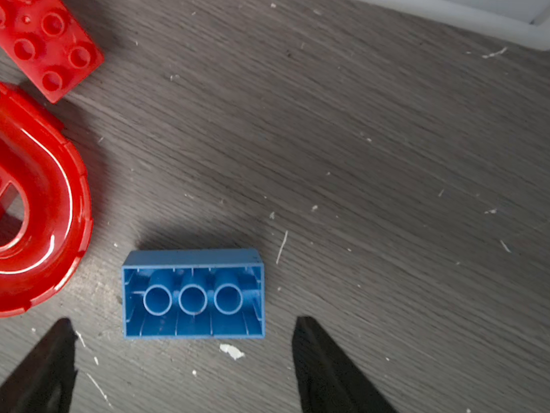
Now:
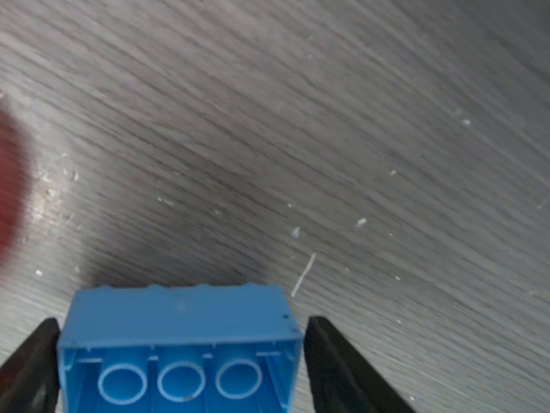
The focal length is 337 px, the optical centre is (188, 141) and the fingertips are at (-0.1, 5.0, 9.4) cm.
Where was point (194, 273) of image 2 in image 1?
[209, 244]
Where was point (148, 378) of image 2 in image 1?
[173, 296]
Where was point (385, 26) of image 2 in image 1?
[304, 88]
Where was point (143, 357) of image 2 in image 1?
[170, 280]
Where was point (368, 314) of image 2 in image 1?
[334, 279]
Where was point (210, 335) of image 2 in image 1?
[208, 263]
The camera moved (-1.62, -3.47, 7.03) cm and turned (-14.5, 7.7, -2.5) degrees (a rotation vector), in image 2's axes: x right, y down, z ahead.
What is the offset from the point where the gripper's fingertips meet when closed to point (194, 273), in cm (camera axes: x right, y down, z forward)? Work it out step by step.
Match in image 1: (209, 244)
Lens distortion: small
Without the rotation = (209, 244) rotated by (14.5, -7.7, 2.5) degrees = (161, 155)
Shift in y = 155 - 273 = -118 px
Pixels from centre = 155 - 141 = 14 px
Depth = (focal length * move down - pixels from centre * move ahead) / shift = (337 * (-3.47) - 14 * 7.03) / (-118) = (-1169.39 - 98.42) / (-118) = -1267.81 / (-118) = 10.7 cm
Right of the camera ~ 0.2 cm
Down from the camera ~ 3.9 cm
From the fingertips = (right, down, depth) - fingertips = (0.2, 3.9, 10.7) - (-0.1, 5.0, 9.4) = (0.3, -1.1, 1.3) cm
Would the fingertips close on that exact spot? no
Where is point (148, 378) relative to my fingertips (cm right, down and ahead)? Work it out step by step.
Match in image 1: (173, 296)
Lens distortion: small
Without the rotation = (173, 296) rotated by (14.5, -7.7, 2.5) degrees = (125, 201)
Shift in y = 201 - 378 = -177 px
Pixels from centre = 201 - 141 = 60 px
Depth = (focal length * move down - pixels from centre * move ahead) / shift = (337 * (-3.47) - 60 * 7.03) / (-177) = (-1169.39 - 421.8) / (-177) = -1591.19 / (-177) = 9.0 cm
Right of the camera ~ -1.1 cm
Down from the camera ~ 5.9 cm
From the fingertips = (right, down, depth) - fingertips = (-1.1, 5.9, 9.0) - (-0.1, 5.0, 9.4) = (-1.0, 0.9, -0.4) cm
Would the fingertips close on that exact spot? yes
